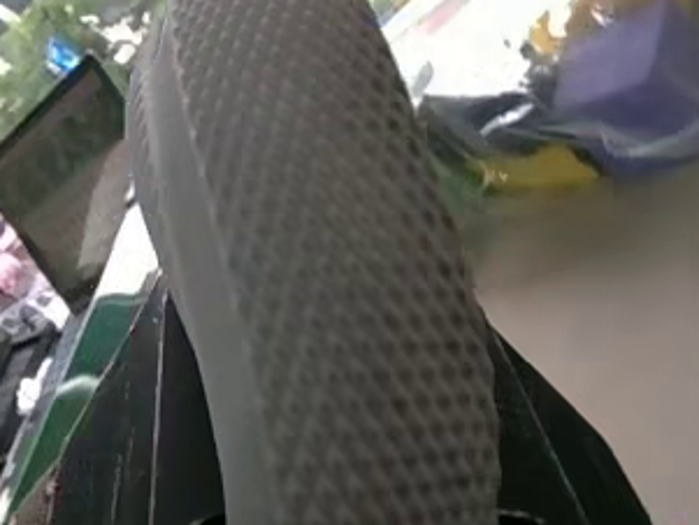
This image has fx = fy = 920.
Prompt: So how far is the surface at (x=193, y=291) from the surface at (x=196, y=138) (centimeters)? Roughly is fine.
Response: 1 cm

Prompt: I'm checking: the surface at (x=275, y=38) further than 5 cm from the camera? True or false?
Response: true

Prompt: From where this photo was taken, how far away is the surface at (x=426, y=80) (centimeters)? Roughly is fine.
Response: 48 cm

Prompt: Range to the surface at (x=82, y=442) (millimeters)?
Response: 72 mm

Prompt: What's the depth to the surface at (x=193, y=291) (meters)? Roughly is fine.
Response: 0.07 m

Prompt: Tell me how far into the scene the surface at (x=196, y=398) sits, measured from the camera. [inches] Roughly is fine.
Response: 3 in

